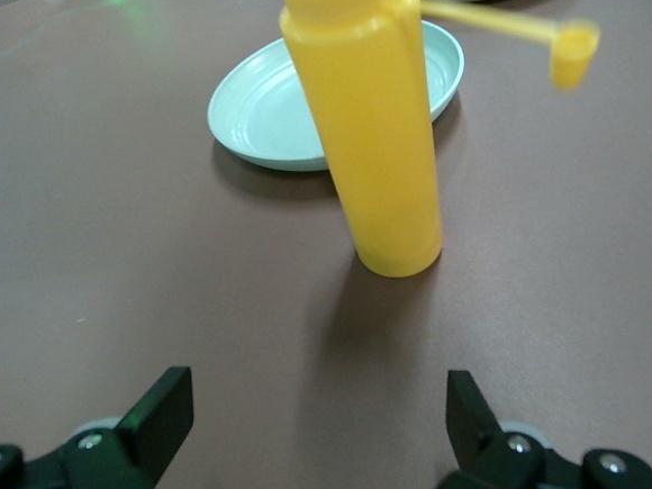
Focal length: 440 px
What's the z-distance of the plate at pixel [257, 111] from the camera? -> 35.4 centimetres
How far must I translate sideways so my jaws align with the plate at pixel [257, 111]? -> 6.4 centimetres left
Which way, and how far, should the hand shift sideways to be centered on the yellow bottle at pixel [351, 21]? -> 1.0 centimetres right
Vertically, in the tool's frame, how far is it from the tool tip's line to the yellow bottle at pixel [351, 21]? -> 12.1 centimetres up
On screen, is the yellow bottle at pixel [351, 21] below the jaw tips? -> no
